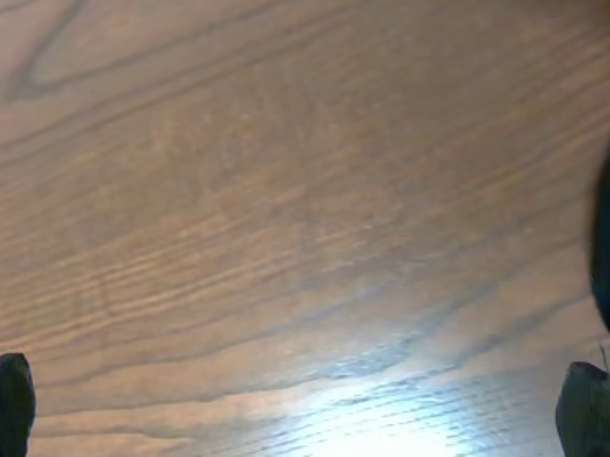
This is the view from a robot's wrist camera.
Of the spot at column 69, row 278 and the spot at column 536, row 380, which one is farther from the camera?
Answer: the spot at column 69, row 278
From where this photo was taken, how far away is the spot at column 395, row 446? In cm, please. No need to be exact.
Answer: 28 cm
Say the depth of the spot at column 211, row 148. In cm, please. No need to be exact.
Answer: 30 cm
